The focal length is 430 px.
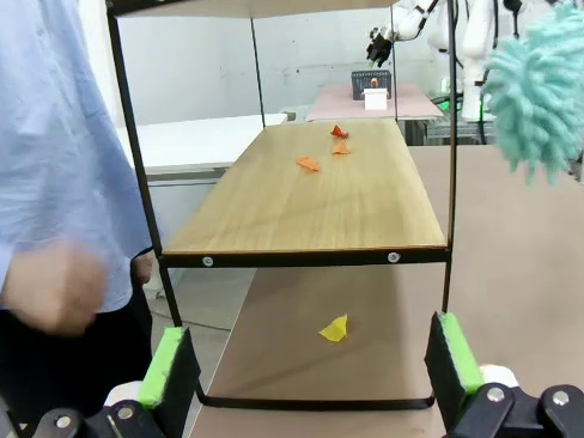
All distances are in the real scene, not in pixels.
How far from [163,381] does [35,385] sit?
46.6cm

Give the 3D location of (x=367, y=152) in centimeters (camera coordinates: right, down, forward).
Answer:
(8.5, -7.4, 47.5)

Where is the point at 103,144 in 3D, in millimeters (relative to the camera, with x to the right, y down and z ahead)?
(-253, -99, 538)

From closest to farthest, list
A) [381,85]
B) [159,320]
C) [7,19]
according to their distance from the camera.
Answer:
[7,19] < [159,320] < [381,85]

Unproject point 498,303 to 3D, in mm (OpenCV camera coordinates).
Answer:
(238, 99, 457)

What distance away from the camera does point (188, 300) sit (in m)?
2.06

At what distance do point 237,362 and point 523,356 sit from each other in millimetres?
288

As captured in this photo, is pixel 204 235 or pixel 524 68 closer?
pixel 524 68

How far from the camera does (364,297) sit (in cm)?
50.1

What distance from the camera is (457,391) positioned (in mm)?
105

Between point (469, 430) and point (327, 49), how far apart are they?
359.9 centimetres

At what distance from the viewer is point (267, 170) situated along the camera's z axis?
449 mm

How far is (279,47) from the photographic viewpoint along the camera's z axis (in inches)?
134.00

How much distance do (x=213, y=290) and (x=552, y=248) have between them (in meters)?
1.81

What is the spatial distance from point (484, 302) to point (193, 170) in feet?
2.74

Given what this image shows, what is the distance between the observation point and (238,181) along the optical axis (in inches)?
16.75

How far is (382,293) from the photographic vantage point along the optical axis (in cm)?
50.4

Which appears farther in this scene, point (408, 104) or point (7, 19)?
point (408, 104)

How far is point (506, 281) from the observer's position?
0.49m

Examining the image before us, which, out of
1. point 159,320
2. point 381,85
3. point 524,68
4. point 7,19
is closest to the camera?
point 524,68

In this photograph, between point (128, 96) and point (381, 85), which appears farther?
point (381, 85)

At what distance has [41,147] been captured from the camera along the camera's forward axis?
41.2 cm

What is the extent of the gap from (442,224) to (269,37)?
10.309 ft
